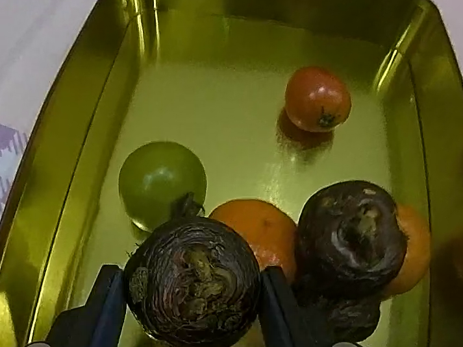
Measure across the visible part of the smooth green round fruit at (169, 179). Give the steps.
Actual size: about 3.4 cm
Opposite edges: (122, 203), (202, 164)
Size in pixels = sqrt((202 - 122)^2 + (203 - 164)^2) = 89 px
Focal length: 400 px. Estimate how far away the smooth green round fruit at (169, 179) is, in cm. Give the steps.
Depth = focal length * actual size / size in pixels = 400 * 3.4 / 89 = 15.3 cm
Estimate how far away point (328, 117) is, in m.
0.174
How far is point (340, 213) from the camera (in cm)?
12.7
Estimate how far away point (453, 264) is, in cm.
14.2
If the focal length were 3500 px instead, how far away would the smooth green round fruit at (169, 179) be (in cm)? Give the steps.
Depth = focal length * actual size / size in pixels = 3500 * 3.4 / 89 = 133.7 cm
